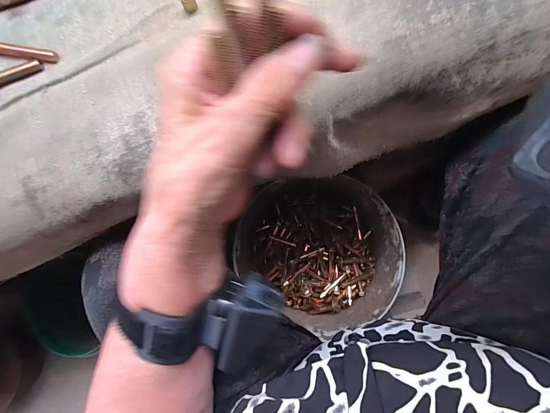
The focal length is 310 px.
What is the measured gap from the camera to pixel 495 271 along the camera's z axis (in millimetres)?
280

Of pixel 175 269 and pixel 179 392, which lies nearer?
pixel 175 269

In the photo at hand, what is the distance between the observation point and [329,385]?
23.3 cm

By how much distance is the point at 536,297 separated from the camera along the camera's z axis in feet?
0.83

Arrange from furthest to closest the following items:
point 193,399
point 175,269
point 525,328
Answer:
1. point 525,328
2. point 193,399
3. point 175,269

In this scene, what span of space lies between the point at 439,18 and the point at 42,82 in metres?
0.27

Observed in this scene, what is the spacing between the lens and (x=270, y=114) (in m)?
0.13

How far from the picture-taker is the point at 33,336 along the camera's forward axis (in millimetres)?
593

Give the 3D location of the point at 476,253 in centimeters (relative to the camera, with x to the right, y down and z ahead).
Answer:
(17.8, 4.2, 29.1)

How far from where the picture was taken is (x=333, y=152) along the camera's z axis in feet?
0.83

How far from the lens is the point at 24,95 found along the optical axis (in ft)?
0.68

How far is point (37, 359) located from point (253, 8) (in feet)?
2.74

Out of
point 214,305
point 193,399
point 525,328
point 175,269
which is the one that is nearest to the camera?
point 175,269

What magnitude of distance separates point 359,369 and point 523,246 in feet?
0.53

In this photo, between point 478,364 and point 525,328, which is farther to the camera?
point 525,328

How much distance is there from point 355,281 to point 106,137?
1.532ft

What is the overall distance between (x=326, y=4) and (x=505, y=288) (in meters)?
0.26

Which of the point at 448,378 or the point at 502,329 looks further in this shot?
the point at 502,329

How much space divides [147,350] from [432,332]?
0.24m

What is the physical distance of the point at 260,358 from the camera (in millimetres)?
292

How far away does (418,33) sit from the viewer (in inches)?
8.04

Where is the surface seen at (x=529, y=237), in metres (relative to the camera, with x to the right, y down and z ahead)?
(0.196, 0.024, 0.257)

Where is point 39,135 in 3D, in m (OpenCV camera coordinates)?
(-0.165, -0.049, 0.203)
